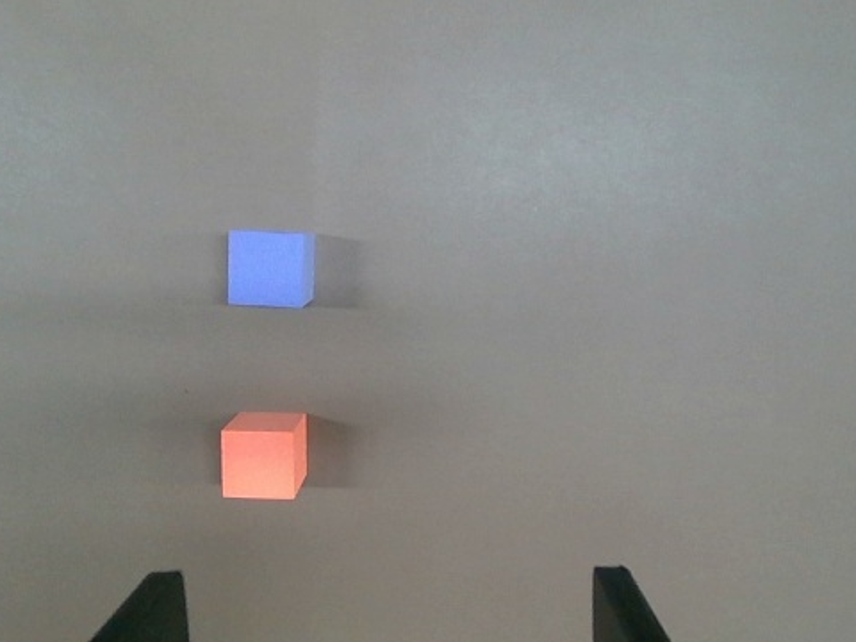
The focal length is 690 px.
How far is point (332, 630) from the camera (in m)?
0.681
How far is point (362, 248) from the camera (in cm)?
61.6
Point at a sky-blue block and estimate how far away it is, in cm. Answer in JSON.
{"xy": [271, 263], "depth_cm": 56.0}
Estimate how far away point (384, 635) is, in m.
0.681
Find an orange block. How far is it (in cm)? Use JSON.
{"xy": [263, 443], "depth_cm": 58.3}
